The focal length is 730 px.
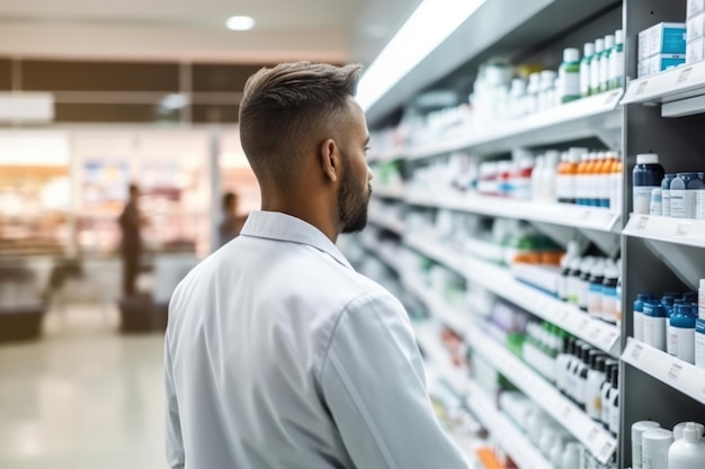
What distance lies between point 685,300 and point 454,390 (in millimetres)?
3434

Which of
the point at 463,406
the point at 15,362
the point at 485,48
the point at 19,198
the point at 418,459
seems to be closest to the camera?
the point at 418,459

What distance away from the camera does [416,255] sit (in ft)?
21.8

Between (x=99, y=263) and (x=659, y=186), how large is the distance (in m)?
8.67

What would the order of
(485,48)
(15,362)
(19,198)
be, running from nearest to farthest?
(485,48)
(15,362)
(19,198)

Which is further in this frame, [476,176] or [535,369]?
[476,176]

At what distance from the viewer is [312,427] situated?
123cm

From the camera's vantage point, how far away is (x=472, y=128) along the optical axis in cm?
432

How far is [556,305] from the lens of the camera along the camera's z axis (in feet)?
9.48

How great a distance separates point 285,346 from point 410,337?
0.22 m

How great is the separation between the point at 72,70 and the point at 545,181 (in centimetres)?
766

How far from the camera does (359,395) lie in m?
1.18

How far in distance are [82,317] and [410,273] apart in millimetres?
5184

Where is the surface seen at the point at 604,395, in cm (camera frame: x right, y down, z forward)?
(86, 55, 250)

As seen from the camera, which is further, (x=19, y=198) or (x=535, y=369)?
(x=19, y=198)

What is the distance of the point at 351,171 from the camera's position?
141 centimetres

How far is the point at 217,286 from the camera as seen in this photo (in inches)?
54.7

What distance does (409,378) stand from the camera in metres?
1.23

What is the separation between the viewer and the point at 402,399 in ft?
3.96

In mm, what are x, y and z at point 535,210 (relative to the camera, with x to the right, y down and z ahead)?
(791, -102, 3150)

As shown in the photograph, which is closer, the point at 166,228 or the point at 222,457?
the point at 222,457

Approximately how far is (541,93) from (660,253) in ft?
3.83

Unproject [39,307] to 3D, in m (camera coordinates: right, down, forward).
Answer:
(-3.80, 0.89, 8.87)
